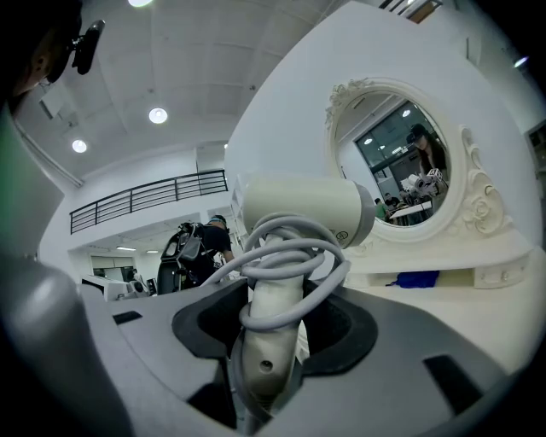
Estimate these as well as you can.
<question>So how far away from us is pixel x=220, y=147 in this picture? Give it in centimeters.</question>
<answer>429.8 cm</answer>
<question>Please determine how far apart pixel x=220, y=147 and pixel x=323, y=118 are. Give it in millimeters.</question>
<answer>4878 mm</answer>
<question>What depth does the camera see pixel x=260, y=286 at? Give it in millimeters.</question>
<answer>92 mm</answer>
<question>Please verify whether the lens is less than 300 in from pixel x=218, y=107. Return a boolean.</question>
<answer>true</answer>
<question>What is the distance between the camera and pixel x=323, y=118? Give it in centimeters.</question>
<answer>55.4 cm</answer>
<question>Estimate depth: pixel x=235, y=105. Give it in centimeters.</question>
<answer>367.0 cm</answer>
